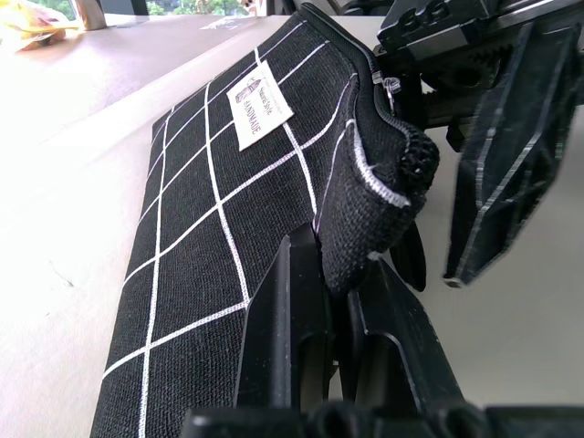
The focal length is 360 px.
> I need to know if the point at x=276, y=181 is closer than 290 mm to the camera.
Yes
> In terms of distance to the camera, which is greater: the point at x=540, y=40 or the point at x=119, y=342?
The point at x=119, y=342 is further.
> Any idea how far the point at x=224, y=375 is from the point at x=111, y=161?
Estimated: 201 mm.
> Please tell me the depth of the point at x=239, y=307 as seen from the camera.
109 mm, roughly.
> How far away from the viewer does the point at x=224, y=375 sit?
It's roughly 100 mm from the lens.
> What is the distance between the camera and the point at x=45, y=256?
The camera is 181 mm from the point at x=45, y=256.
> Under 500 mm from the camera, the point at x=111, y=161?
Yes
